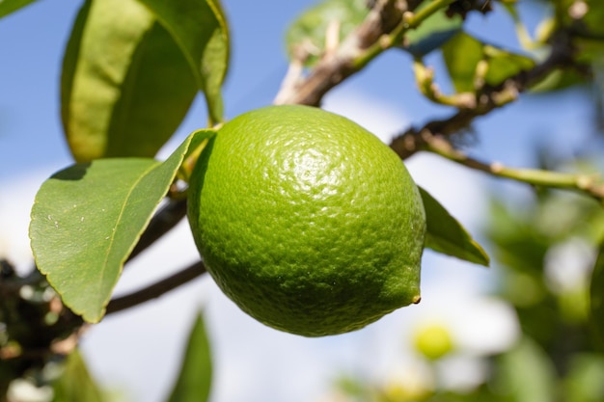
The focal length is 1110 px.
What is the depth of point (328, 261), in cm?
25.6
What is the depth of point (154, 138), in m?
0.34
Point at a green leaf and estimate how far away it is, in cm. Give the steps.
Location: (96, 225)
Edge pixels: (53, 286), (204, 130)
Apparent size = √((204 - 53)² + (286 - 130)²) = 217 px
Actual size ≈ 4.8 cm
Distance from the camera = focal length · actual size / apparent size = 1110 · 4.8 / 217 = 24.6 cm
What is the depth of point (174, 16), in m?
0.29
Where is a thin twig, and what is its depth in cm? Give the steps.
Location: (156, 288)
Edge pixels: (105, 312), (205, 267)
Apparent size = √((205 - 105)² + (312 - 267)²) = 110 px
Actual size ≈ 3.2 cm
Distance from the camera = focal length · actual size / apparent size = 1110 · 3.2 / 110 = 32.3 cm
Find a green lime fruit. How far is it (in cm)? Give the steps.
Location: (306, 221)
Edge pixels: (209, 142), (416, 302)
Apparent size = √((416 - 209)² + (302 - 142)²) = 262 px
Actual size ≈ 6.2 cm
Distance from the camera = focal length · actual size / apparent size = 1110 · 6.2 / 262 = 26.3 cm
